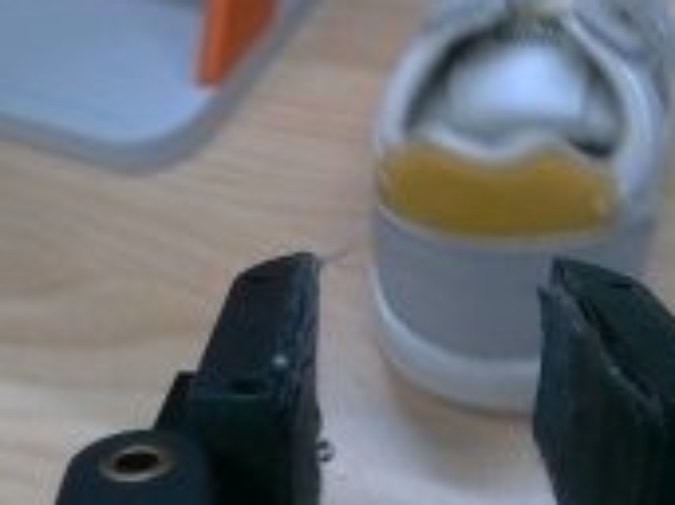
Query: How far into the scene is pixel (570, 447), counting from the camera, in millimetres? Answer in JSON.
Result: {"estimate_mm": 93}
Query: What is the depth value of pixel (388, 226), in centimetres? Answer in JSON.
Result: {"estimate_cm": 17.2}
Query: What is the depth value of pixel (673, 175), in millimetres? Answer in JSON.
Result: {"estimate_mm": 236}
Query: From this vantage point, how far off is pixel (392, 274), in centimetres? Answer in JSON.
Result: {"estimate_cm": 17.8}
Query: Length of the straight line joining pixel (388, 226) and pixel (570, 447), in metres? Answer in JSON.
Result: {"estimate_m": 0.085}
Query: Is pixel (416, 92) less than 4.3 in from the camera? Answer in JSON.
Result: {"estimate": false}
